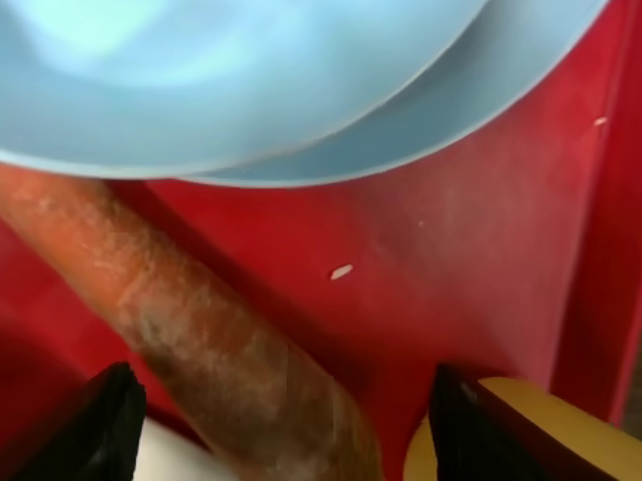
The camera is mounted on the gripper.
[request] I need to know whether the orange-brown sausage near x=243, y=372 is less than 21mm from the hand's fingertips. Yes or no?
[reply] yes
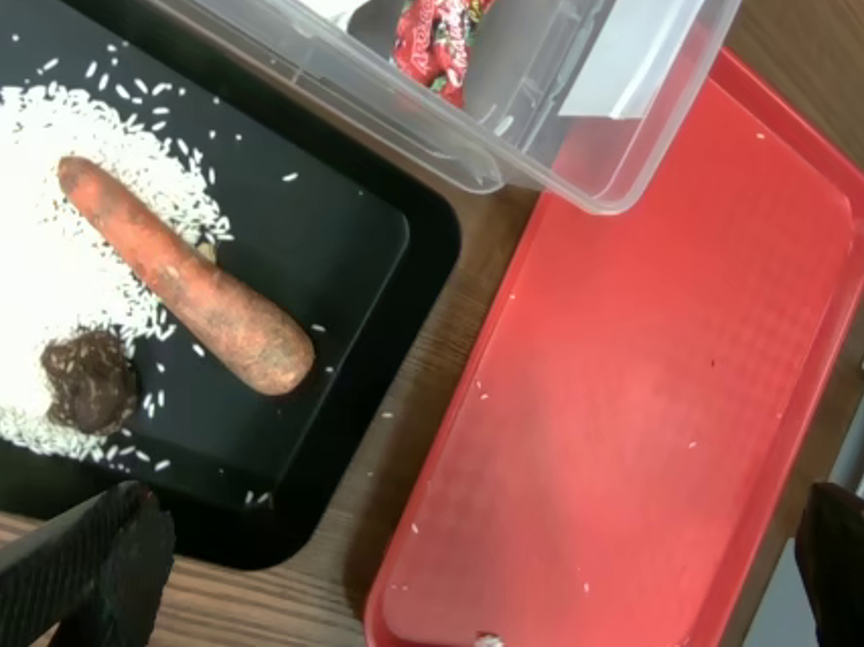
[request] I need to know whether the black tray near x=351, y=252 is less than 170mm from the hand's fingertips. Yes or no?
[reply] no
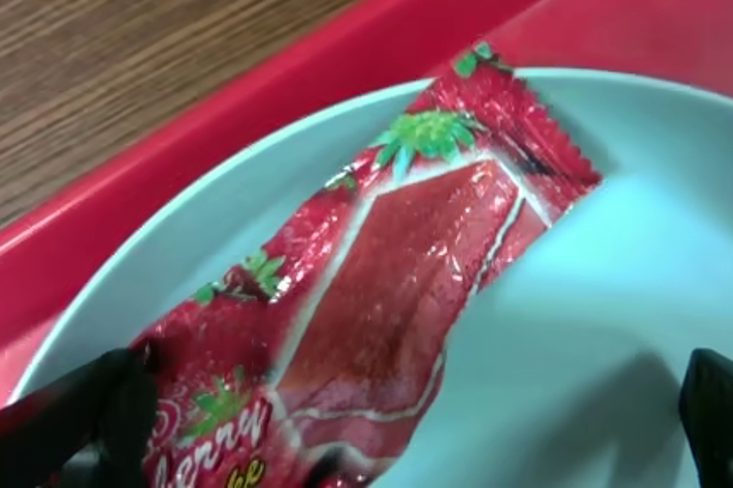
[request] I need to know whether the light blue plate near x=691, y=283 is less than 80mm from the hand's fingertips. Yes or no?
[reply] yes
